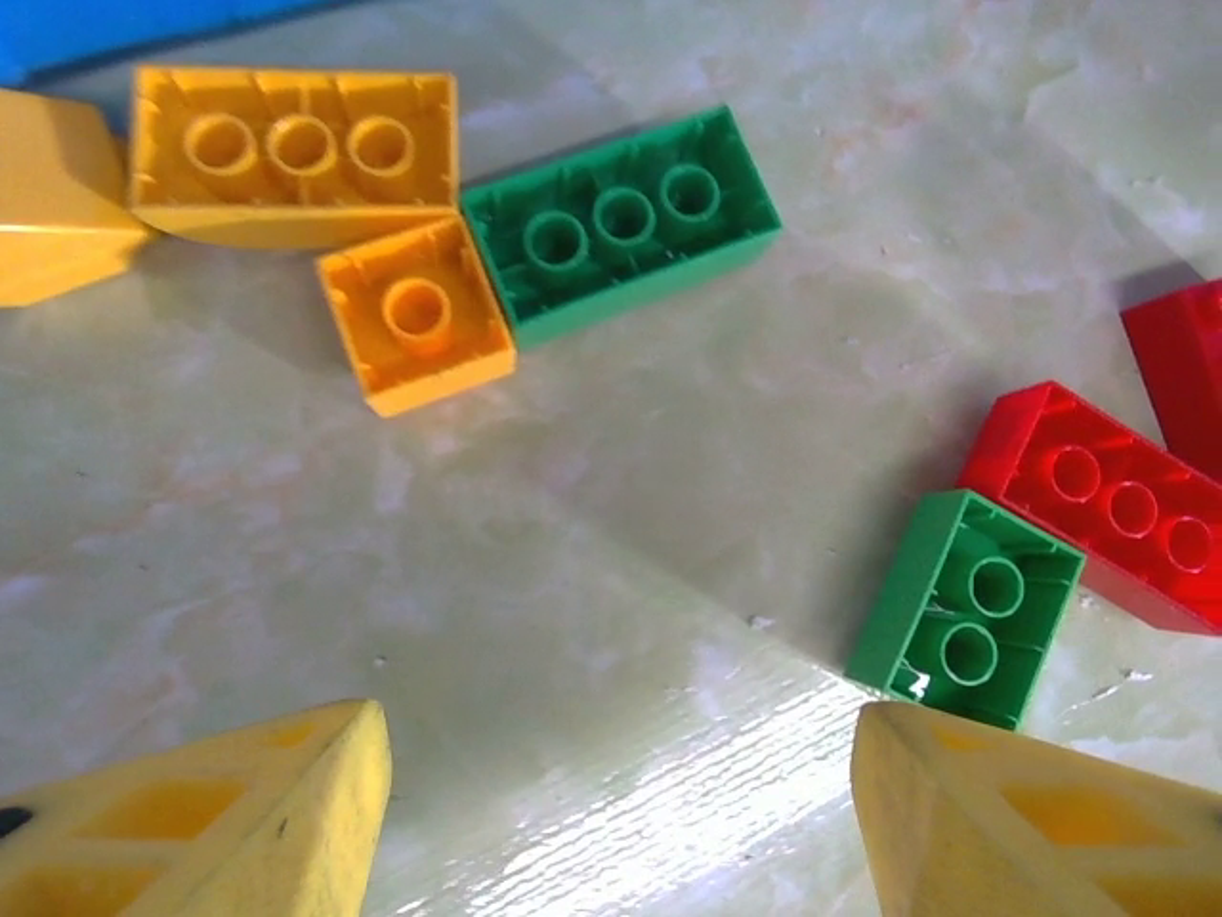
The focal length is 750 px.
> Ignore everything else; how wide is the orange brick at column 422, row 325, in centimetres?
approx. 3.2 cm
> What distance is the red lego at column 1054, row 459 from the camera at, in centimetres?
approx. 17.1 cm
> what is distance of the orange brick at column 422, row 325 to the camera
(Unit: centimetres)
approx. 16.0 cm
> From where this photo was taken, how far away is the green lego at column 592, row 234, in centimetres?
approx. 16.5 cm
